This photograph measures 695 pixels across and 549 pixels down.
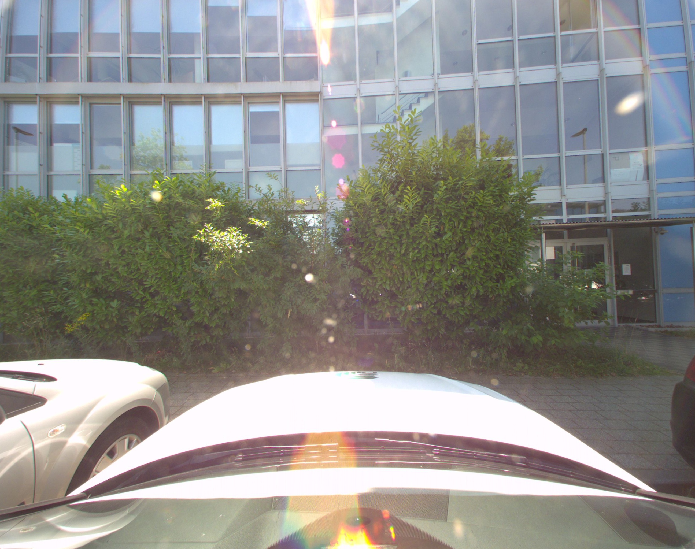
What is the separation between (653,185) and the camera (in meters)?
7.48

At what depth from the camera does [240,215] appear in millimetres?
4463

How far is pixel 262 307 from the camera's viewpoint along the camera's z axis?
372cm

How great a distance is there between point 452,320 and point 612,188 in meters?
7.70

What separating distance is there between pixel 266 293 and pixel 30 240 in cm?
447

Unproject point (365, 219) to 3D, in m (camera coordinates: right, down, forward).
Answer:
(0.20, -0.81, 4.00)

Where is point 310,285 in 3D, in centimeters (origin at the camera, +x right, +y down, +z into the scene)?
(-63, 18, 394)

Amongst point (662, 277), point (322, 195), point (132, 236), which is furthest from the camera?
point (662, 277)

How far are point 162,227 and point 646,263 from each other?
40.2ft

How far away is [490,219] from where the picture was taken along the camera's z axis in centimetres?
384

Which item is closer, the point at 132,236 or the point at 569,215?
the point at 132,236

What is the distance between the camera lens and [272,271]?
13.6ft

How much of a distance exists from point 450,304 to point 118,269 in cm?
532

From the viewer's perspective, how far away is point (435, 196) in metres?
3.73

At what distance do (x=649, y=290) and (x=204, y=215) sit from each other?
1150 cm

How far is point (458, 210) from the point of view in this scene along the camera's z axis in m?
3.70

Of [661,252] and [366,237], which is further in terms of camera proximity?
[661,252]

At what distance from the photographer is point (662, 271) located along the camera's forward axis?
297 inches

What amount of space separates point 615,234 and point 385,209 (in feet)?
31.3

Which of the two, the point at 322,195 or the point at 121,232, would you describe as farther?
the point at 121,232

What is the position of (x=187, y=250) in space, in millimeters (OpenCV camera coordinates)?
(-2527, -336, 3971)

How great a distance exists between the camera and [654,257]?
7.50m

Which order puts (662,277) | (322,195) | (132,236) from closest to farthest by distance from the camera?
(322,195), (132,236), (662,277)
